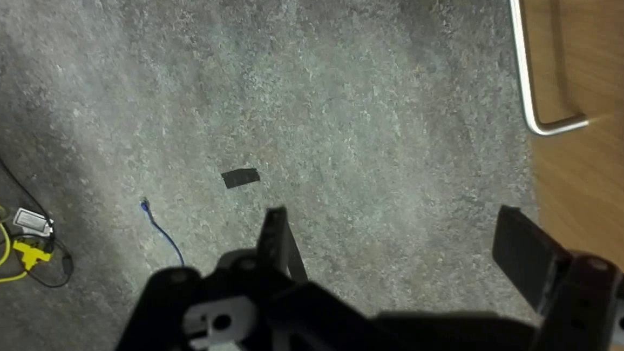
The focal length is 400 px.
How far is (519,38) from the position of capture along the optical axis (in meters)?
0.209

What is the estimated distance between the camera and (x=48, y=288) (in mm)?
1276

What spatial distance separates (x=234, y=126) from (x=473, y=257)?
78.4cm

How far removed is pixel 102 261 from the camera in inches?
48.38

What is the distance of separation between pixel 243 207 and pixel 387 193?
40.9cm

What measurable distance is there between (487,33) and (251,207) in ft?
2.441

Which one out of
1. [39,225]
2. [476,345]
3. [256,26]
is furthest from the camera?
[39,225]

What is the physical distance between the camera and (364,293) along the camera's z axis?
1246 mm

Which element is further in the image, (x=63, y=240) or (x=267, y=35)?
(x=63, y=240)

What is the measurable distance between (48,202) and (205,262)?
0.475m

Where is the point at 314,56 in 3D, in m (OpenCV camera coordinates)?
(0.007, -0.283, 0.944)

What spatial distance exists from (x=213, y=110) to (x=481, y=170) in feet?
2.360

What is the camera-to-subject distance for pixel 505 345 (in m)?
0.087

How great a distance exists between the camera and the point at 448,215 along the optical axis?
1.111 meters

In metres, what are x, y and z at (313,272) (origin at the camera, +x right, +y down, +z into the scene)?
(0.004, 0.298, 1.220)

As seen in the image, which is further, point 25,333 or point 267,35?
point 25,333

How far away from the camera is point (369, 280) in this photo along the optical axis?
122.2 cm

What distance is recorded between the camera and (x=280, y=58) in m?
0.949

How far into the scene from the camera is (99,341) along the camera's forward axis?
1373 millimetres

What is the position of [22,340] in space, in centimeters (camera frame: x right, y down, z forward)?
(-99.9, 57.0, 137.7)

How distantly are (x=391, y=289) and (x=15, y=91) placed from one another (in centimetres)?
116.7

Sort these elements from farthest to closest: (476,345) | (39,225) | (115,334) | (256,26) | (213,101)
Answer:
(115,334) > (39,225) > (213,101) > (256,26) > (476,345)

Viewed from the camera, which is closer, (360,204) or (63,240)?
(360,204)
